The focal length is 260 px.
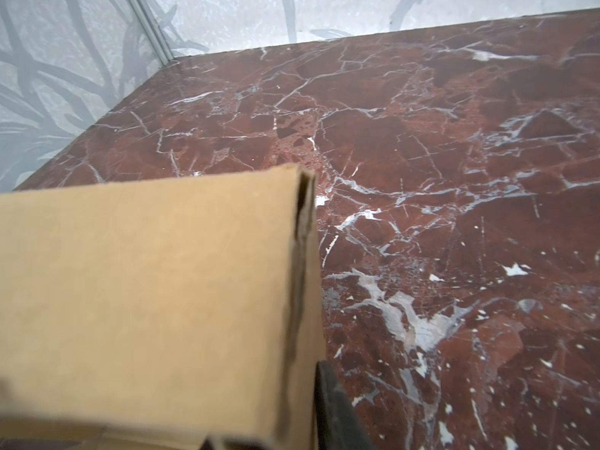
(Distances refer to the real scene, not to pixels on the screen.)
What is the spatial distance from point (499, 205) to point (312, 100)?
261 mm

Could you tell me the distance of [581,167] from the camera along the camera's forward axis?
0.224m

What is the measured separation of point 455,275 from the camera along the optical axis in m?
0.192

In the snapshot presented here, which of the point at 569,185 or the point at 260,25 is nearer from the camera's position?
the point at 569,185

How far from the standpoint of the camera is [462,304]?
0.180 metres

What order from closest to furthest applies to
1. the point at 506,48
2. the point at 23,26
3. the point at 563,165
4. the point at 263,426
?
the point at 263,426 < the point at 563,165 < the point at 506,48 < the point at 23,26

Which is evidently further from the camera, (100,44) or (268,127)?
(100,44)

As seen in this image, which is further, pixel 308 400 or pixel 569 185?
pixel 569 185

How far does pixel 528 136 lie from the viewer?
0.834ft

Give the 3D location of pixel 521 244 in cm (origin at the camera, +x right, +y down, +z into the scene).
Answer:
(15.8, 1.3, 19.6)

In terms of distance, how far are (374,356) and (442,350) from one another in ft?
0.135

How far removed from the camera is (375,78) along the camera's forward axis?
1.219ft

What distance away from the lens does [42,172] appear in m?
0.436

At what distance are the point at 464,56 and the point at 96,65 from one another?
2.408 ft

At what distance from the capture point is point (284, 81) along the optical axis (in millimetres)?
430

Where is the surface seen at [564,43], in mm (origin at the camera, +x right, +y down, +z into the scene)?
(309, -200, 327)

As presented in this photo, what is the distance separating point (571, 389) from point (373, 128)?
0.254m

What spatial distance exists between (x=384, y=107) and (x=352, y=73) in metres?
0.105

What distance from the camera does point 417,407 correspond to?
152 mm

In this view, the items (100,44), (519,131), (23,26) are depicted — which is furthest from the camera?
(100,44)

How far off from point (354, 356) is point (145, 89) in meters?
0.662

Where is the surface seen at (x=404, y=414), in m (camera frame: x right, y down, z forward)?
(0.059, 0.101, 0.151)

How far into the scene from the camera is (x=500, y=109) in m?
0.283
